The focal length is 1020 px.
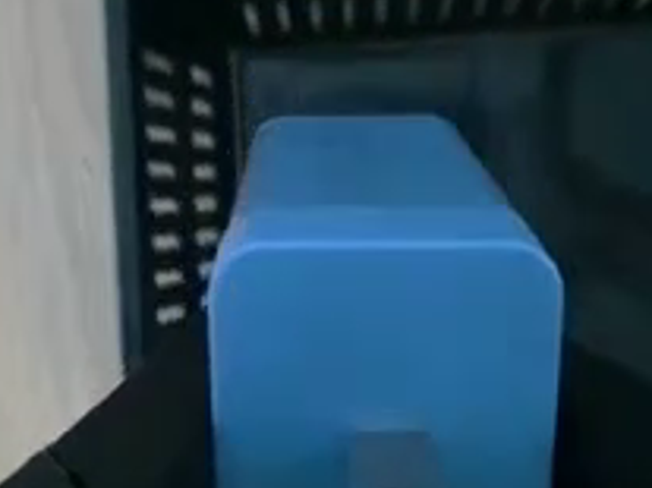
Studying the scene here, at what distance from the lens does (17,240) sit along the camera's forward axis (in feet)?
0.769

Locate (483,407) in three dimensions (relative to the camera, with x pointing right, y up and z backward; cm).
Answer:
(1.2, -1.3, -8.3)

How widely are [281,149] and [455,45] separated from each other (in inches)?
4.86

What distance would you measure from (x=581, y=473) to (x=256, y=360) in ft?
0.092

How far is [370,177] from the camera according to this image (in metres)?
0.101

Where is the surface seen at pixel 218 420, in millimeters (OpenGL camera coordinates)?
(-9, -14, -83)

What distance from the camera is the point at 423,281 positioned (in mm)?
81

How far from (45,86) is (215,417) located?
0.168 m

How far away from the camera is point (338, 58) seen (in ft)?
0.755

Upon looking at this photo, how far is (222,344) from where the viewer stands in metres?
0.082

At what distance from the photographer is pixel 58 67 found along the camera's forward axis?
0.232 metres

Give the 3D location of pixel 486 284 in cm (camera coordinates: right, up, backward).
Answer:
(1.2, -0.3, -8.2)

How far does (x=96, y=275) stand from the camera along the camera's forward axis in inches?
9.22

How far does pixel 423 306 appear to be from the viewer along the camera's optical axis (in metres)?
0.082

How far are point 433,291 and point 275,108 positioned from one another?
0.155m

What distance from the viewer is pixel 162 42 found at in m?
0.193
